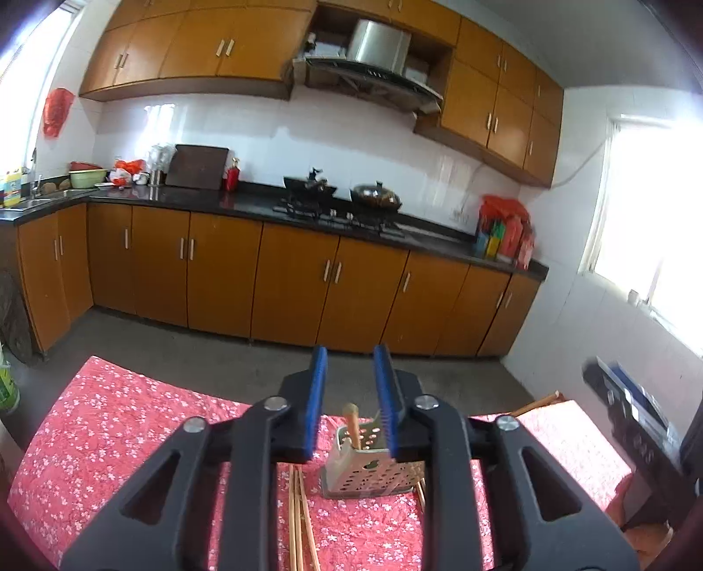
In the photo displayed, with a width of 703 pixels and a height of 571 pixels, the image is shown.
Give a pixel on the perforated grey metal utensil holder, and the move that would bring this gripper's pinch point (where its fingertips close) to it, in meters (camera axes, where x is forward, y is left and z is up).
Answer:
[374,470], offset (0.115, -0.026, -0.166)

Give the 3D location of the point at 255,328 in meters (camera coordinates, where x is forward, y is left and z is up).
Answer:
(1.434, 0.533, -0.231)

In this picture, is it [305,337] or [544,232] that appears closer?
[305,337]

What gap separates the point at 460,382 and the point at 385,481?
1.56 meters

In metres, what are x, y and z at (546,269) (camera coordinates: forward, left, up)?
(1.651, -1.487, 0.129)

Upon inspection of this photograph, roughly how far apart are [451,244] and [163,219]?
1744mm

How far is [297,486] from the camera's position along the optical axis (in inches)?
10.99

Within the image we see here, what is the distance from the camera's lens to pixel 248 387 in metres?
1.18

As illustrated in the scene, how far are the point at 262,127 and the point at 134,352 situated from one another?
5.179 feet

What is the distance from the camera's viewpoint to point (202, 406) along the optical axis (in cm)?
34.9

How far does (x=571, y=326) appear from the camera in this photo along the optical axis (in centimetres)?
137.1

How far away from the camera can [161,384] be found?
35.1cm

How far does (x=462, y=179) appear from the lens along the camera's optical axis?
187.3 centimetres

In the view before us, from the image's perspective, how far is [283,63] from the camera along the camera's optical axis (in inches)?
41.47

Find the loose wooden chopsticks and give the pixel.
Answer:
[298,524]

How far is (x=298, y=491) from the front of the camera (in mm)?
272

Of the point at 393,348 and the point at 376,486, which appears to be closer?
the point at 376,486

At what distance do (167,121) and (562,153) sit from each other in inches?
118.68
